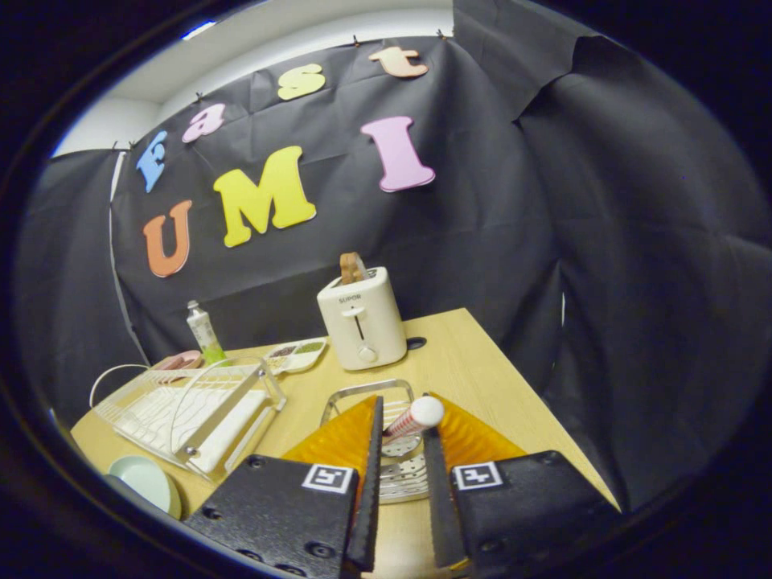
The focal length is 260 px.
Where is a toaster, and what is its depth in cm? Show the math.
Position in the image: (363, 320)
Endpoints: (326, 329), (397, 306)
Span in the image = sqrt((397 - 326)^2 + (329 - 306)^2) = 75 px
Actual span ≈ 12.3 cm
Distance = focal length * actual span / span in the image = 260 * 12.3 / 75 = 42.6 cm
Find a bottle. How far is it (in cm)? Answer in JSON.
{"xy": [205, 332], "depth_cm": 48.2}
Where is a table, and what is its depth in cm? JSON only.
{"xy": [475, 362], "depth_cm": 37.3}
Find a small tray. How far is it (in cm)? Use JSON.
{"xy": [294, 353], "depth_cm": 54.5}
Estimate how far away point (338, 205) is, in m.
0.675
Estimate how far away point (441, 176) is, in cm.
66.5
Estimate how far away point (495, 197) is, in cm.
67.5
